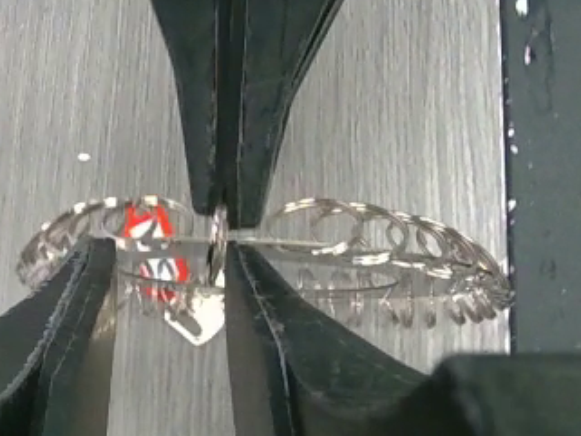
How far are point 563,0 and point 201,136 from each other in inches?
9.73

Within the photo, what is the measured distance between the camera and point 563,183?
1.008ft

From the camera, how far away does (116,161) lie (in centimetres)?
32.8

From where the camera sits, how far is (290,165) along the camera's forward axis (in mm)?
320

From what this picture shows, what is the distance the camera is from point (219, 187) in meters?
0.14

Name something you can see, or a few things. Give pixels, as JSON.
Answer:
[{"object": "red key", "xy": [147, 219]}]

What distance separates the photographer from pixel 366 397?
7.3cm

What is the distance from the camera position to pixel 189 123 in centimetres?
12.7

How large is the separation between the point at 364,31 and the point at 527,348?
150 mm

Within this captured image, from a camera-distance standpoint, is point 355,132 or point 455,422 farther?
point 355,132

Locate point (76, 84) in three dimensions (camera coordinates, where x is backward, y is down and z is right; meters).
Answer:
(-0.338, -0.066, -0.105)

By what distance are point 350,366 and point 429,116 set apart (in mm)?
248

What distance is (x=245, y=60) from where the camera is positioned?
116 mm

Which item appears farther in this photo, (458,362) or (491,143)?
(491,143)

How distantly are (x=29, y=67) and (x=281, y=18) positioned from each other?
270 millimetres

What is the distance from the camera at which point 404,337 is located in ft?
0.99

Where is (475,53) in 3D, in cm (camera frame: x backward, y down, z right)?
(-32.0, -7.2, 7.9)

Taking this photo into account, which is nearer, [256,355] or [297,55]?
[256,355]
